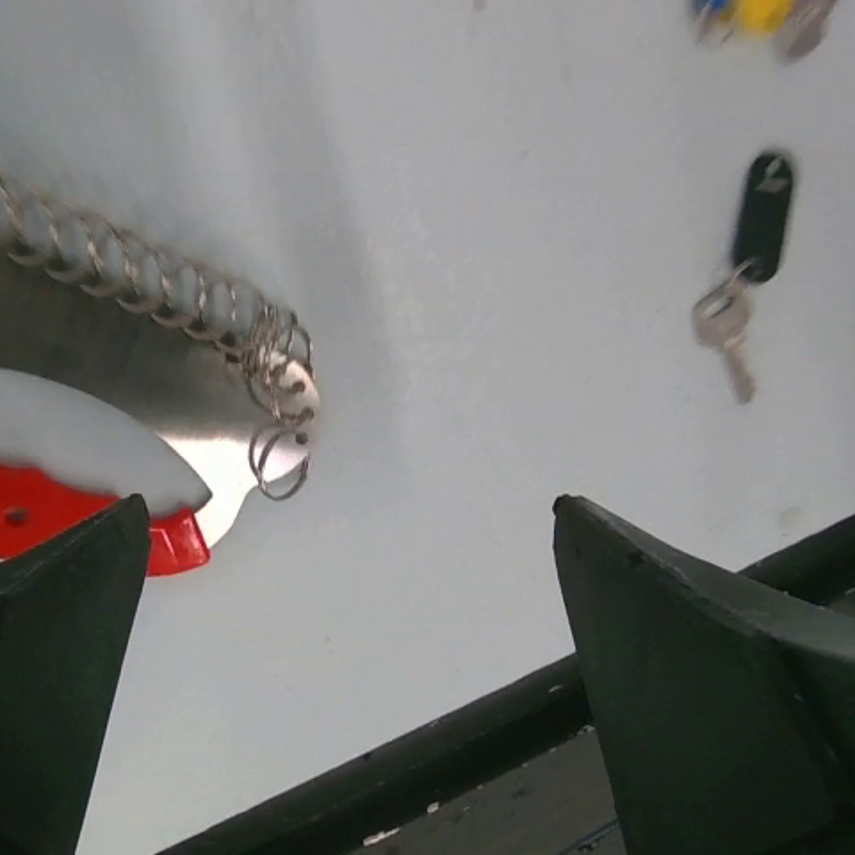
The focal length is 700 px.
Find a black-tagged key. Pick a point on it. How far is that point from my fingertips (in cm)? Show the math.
Where the fingertips would meet: at (346, 515), depth ≈ 14.9 cm
Black-tagged key: at (770, 186), depth ≈ 25.8 cm
Ahead = object depth - fingertip depth = 25.8 - 14.9 = 10.9 cm
Right of the fingertips ≈ 15.7 cm
Down from the fingertips ≈ -11.0 cm
Distance = √(ahead² + right² + down²) = √(10.9² + 15.7² + (-11.0)²) = 22.1 cm
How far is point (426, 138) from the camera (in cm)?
21.4
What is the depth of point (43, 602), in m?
0.10
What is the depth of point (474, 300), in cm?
23.5
